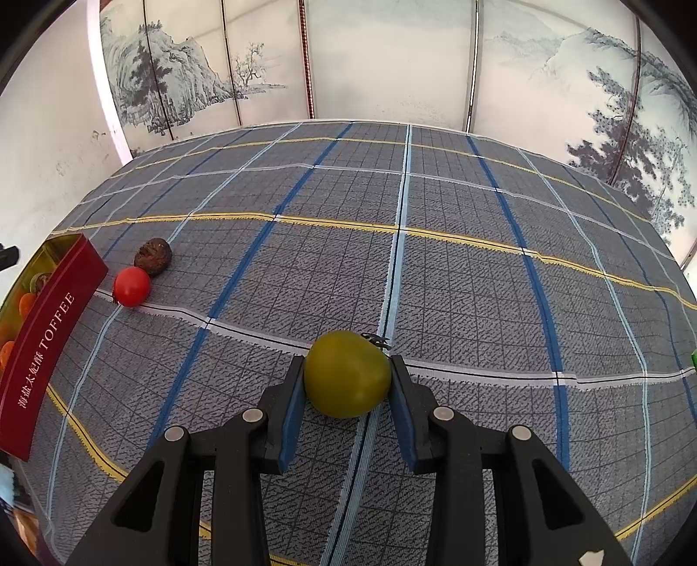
the green tomato est. width (cm):
3.3
line length the worktop @ (436, 279) to the green tomato @ (347, 380) (cm):
9.9
